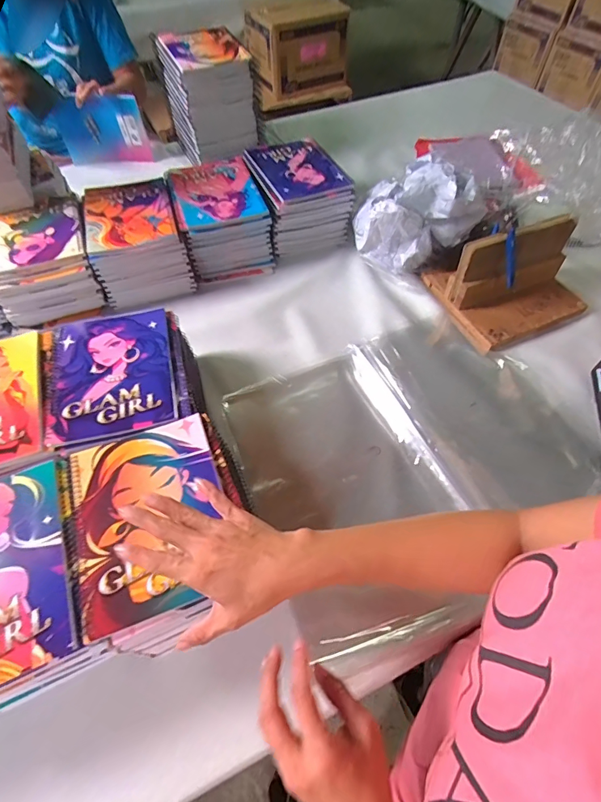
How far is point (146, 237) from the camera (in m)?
0.705
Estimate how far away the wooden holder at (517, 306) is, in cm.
68.6
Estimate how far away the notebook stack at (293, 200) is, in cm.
83.5
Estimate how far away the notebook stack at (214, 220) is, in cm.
79.1
